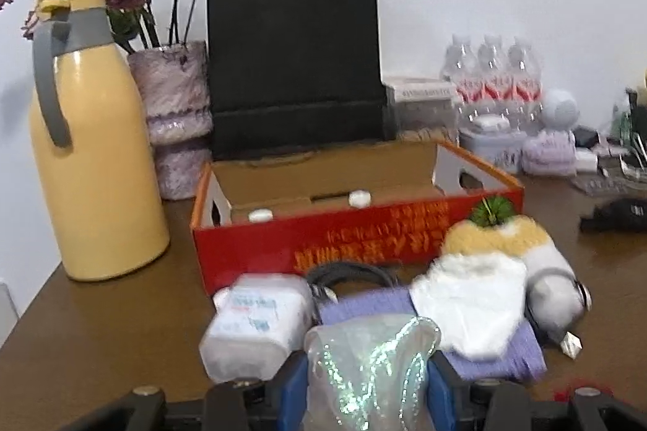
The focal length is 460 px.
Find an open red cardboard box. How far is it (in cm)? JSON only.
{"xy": [355, 222], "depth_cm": 42.0}
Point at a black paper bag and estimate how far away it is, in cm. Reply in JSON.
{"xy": [296, 60], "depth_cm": 61.7}
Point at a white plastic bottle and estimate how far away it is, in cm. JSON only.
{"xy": [259, 321], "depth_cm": 30.7}
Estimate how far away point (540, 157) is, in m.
0.683
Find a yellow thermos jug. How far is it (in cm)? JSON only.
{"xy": [95, 153], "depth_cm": 40.1}
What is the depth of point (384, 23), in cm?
70.7
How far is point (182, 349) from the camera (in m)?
0.347
